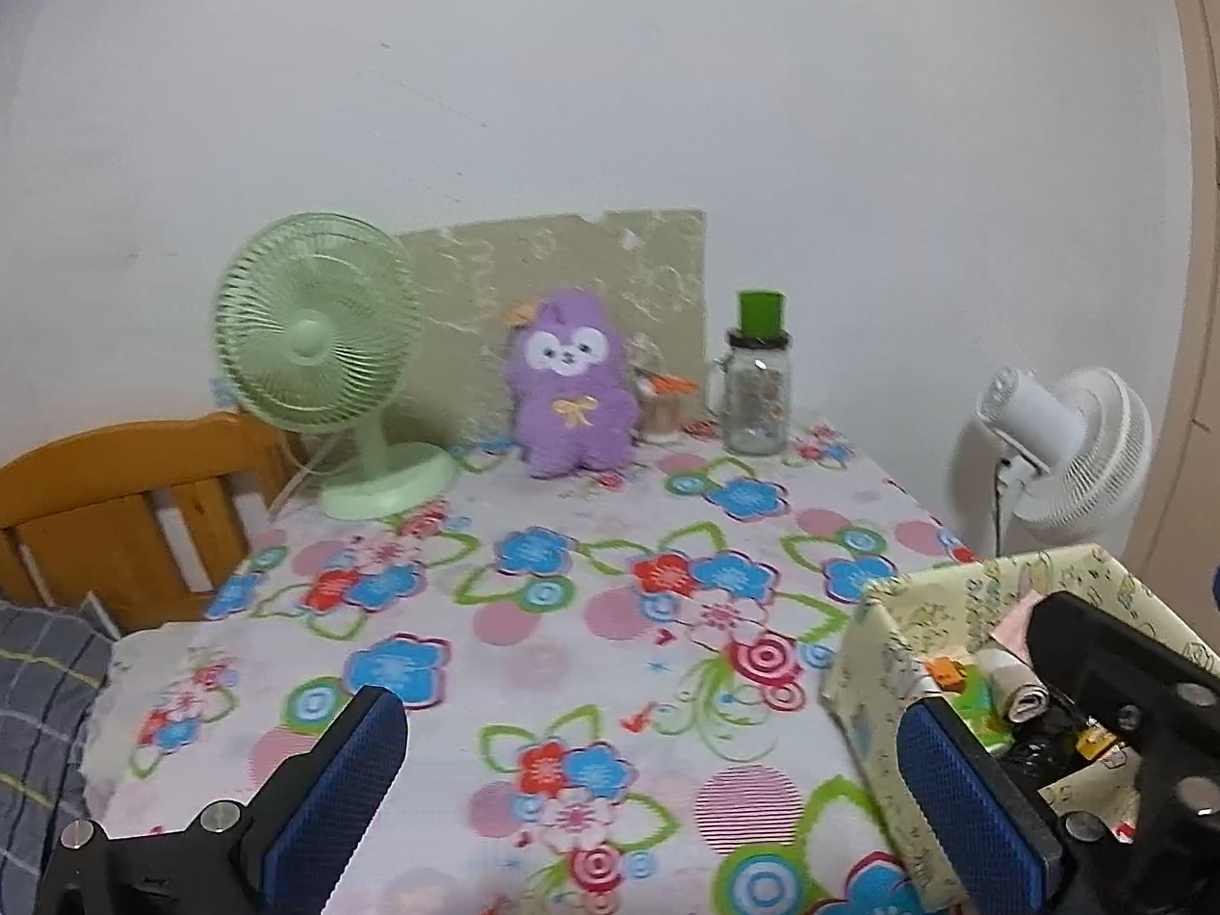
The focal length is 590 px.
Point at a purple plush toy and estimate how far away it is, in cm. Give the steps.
Pixel: (568, 385)
Opposite edges: (511, 389), (629, 377)
Size in pixels = sqrt((629 - 511)**2 + (389 - 377)**2) = 119 px
Real size ~ 13.3 cm
Depth = focal length * real size / size in pixels = 590 * 13.3 / 119 = 65.9 cm
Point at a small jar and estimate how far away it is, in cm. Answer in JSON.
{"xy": [664, 409], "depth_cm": 69.1}
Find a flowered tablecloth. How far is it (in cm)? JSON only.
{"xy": [547, 621], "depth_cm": 43.0}
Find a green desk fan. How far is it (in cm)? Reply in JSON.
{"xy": [316, 352], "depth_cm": 44.6}
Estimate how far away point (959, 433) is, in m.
0.872
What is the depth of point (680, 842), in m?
0.269
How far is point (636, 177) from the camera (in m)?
0.626
